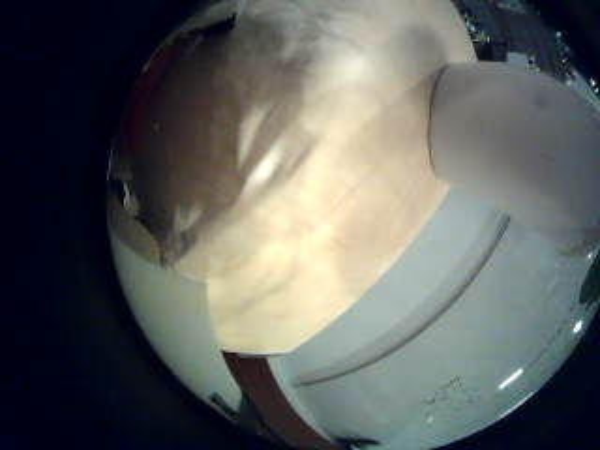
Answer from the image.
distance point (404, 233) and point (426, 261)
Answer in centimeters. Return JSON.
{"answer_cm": 47}
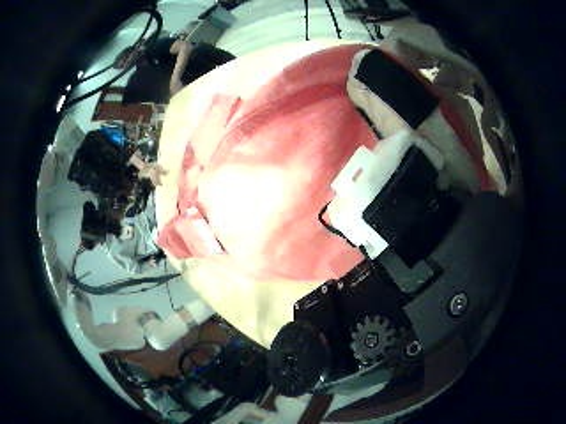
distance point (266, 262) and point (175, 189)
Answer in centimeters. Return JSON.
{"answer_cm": 37}
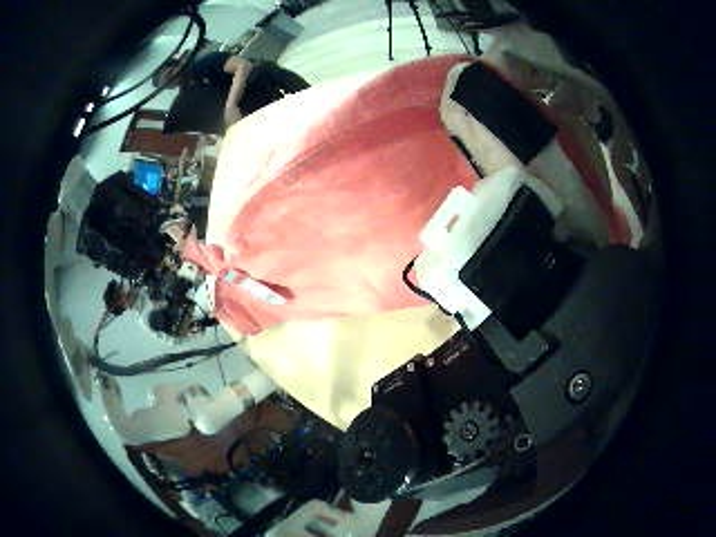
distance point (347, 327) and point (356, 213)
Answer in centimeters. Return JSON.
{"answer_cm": 18}
